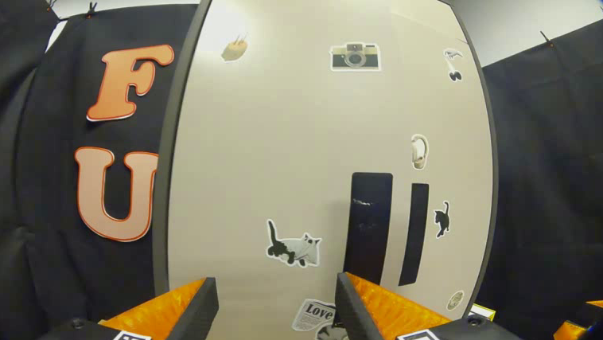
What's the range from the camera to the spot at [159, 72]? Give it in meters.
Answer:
0.738
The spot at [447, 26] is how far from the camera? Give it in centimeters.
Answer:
37.7
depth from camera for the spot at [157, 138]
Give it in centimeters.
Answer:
72.8
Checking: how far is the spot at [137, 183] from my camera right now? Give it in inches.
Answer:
27.3
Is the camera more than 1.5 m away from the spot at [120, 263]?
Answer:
No
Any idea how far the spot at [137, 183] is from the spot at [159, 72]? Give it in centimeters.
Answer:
44.8
